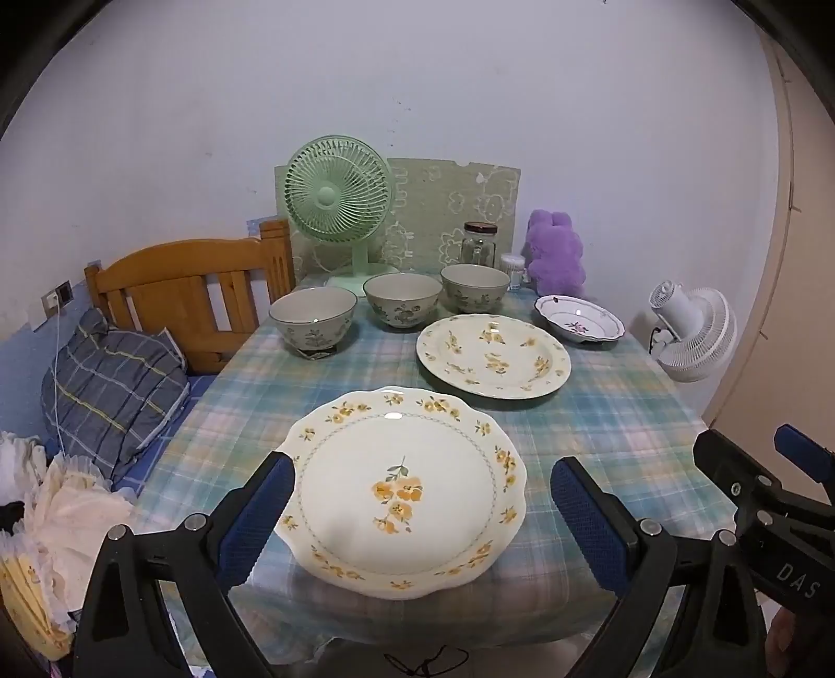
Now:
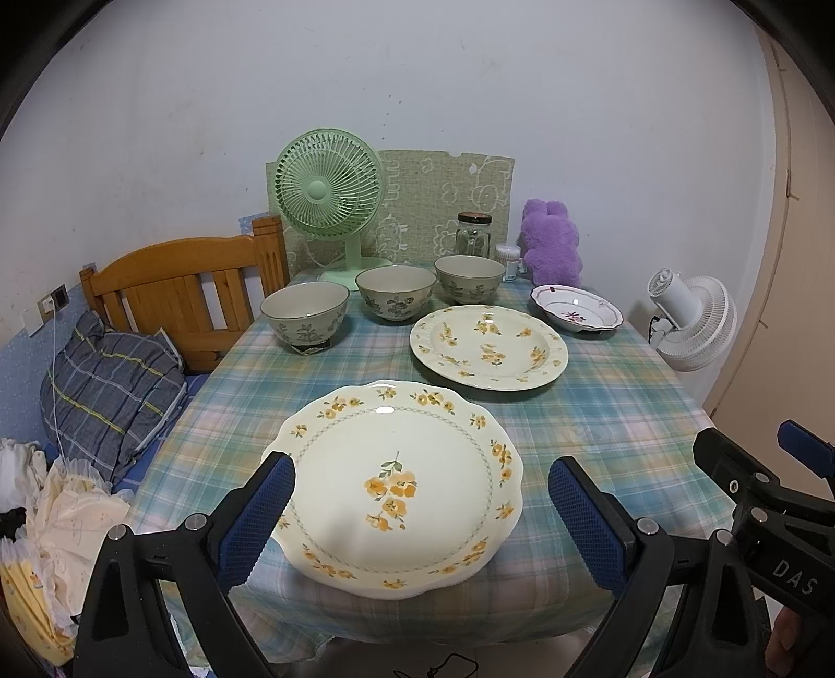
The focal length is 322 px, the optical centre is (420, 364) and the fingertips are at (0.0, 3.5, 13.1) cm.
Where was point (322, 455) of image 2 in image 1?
[330, 459]
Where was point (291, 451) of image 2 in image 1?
[298, 454]
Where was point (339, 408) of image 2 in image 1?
[347, 412]
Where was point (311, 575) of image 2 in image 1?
[320, 576]
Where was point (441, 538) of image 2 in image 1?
[446, 541]
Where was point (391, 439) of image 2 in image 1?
[398, 444]
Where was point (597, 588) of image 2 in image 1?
[600, 589]
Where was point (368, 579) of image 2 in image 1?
[375, 580]
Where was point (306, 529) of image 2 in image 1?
[314, 530]
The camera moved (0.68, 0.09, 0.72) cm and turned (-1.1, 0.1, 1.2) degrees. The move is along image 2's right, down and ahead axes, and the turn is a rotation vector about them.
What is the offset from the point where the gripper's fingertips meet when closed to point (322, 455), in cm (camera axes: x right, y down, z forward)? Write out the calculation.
In image 1: (330, 459)
Lens distortion: small
With the camera's turn undone = (330, 459) rotated by (1.1, -0.1, -1.2) degrees = (332, 454)
Shift in x = 332 − 322 = 10 px
Pixels from centre = 332 − 420 = -88 px
Depth = (focal length × move right − pixels from centre × move ahead) ÷ shift = (322 × 0.68 − (-88) × 0.72) ÷ 10 = (218.96 − (-63.36)) ÷ 10 = 282.32 ÷ 10 = 28.2 cm
Right of the camera ≈ -9.2 cm
Down from the camera ≈ 8.6 cm
Offset = (right, down, depth) − fingertips = (-9.2, 8.6, 28.2) − (0.0, 3.5, 13.1) = (-9.2, 5.1, 15.1) cm
Is that point where the fingertips would close? no
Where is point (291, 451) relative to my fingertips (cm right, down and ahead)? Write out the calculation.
In image 1: (298, 454)
Lens distortion: too large to triangulate
Depth by eye ≈ 26.4 cm
Right of the camera ≈ -11.6 cm
Down from the camera ≈ 7.8 cm
Offset = (right, down, depth) − fingertips = (-11.6, 7.8, 26.4) − (0.0, 3.5, 13.1) = (-11.6, 4.3, 13.3) cm
Is that point where the fingertips would close? no
